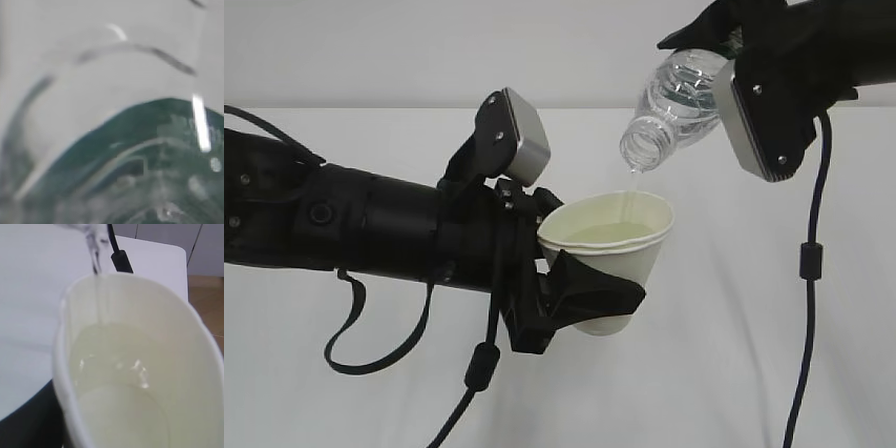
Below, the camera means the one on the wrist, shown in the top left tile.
How far back from the lens is the spot at (101, 110) (inches)? Just the number.
Answer: 11.6
What is the true 3D distance from the spot at (53, 50) to the spot at (101, 110) (inches)? Just the number.
Answer: 2.6
Find the distance between the spot at (2, 4) and the camera. Use inches. Just the number.
Answer: 13.2
What is the distance between the camera and the spot at (194, 76) (inches)? Just the number.
Answer: 12.6
Need depth of the spot at (53, 50) from the camera. Use inches. Just the number.
Answer: 12.7
The spot at (50, 120): less than 26 inches from camera? Return a boolean.
Answer: True
